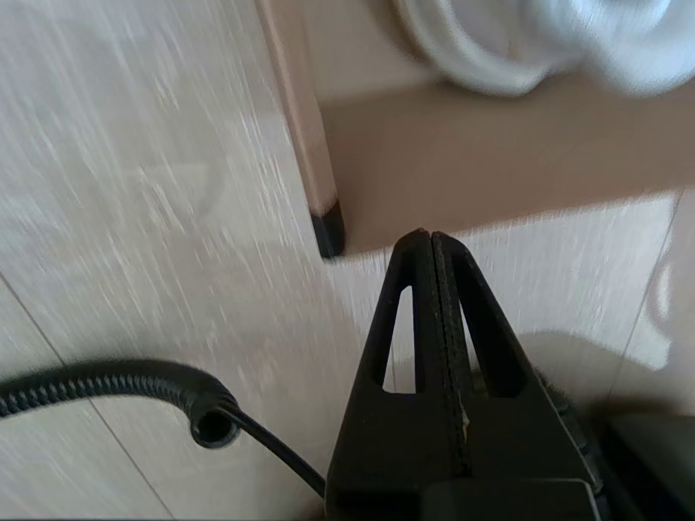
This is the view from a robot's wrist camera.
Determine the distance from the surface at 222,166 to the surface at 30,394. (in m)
~0.181 m

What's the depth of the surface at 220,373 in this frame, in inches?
13.0 in.

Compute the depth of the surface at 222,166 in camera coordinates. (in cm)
Depth: 25.7 cm.

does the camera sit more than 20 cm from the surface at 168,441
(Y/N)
Y

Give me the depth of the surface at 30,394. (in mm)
Looks like 300 mm.

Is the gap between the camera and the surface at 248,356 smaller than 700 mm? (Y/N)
Y

